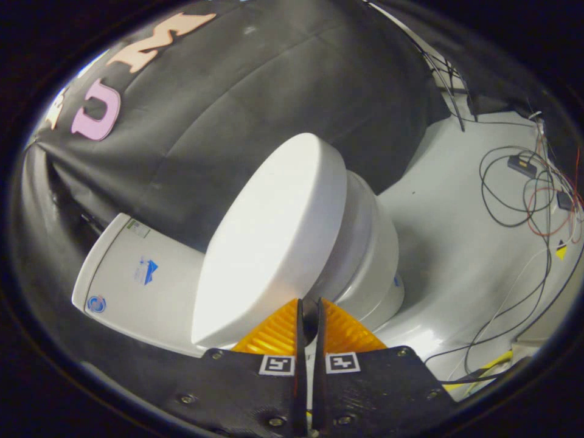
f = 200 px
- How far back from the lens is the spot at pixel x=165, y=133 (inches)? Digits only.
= 22.3
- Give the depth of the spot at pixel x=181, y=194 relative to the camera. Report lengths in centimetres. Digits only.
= 76.8
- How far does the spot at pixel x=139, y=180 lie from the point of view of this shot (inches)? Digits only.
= 27.3
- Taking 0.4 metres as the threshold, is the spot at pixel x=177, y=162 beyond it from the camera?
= Yes.
